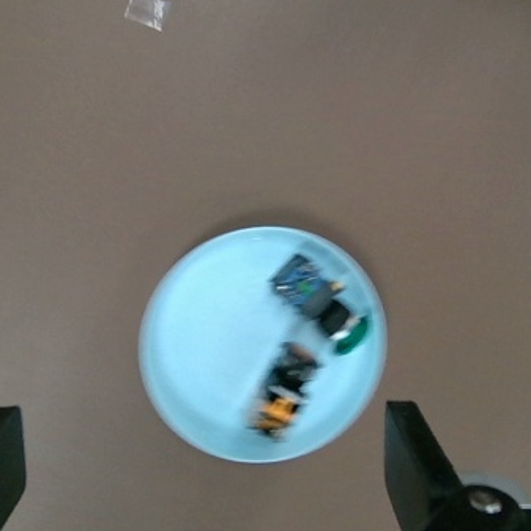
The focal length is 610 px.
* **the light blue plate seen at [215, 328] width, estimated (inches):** 7.3
